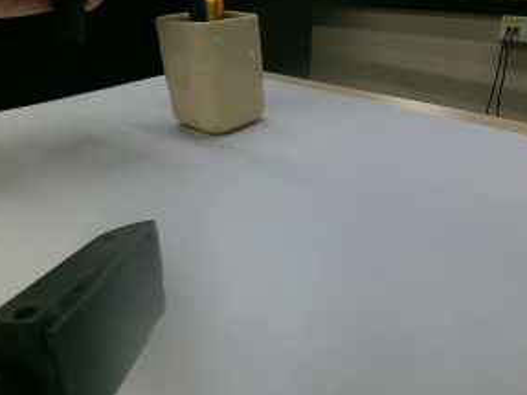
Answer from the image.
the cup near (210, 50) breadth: 9.8 centimetres
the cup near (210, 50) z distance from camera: 36.5 centimetres
